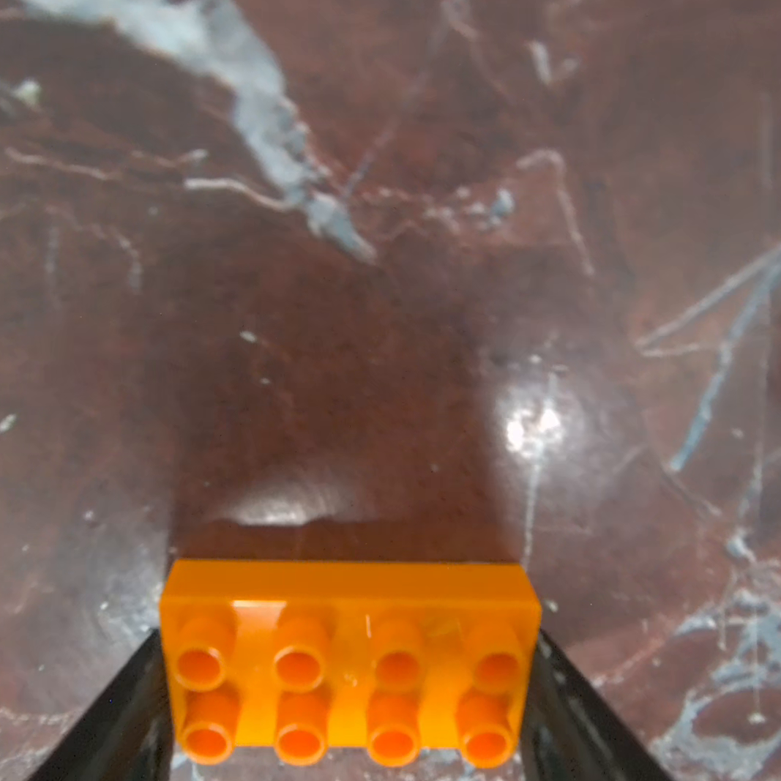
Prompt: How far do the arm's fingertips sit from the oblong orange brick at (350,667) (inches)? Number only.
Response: 0.4

